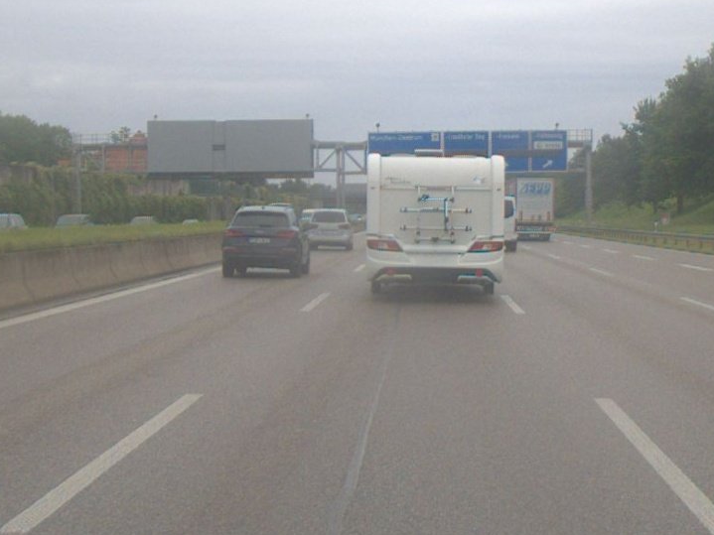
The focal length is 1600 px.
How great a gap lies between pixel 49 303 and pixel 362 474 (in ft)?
59.1

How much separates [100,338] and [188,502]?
11249 mm

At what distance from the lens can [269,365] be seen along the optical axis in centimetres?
1675

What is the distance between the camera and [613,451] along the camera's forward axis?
34.5 ft

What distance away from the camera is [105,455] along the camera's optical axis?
10446 millimetres

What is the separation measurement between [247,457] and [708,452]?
3026 millimetres

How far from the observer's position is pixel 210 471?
31.8 feet

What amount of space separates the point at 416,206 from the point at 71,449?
16779 millimetres

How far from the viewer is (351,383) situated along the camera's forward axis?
49.4 feet

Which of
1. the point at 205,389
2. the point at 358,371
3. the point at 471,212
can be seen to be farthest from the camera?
the point at 471,212

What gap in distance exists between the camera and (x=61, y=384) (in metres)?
14.6

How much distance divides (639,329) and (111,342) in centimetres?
755

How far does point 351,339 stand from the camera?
1976 centimetres

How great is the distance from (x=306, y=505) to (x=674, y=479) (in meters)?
2.23

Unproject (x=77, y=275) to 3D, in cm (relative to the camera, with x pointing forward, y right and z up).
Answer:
(2980, -509, -13)

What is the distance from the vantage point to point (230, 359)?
1715cm

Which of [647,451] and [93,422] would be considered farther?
[93,422]

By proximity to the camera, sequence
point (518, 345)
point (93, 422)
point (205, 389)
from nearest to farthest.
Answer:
point (93, 422) < point (205, 389) < point (518, 345)

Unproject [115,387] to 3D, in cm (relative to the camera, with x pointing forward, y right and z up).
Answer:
(1446, -213, -101)

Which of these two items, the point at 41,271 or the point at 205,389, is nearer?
the point at 205,389

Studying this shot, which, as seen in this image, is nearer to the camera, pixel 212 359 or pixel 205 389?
pixel 205 389

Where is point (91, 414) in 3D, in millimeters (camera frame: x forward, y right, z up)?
(12489, -2017, -1067)

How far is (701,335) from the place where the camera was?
68.9ft
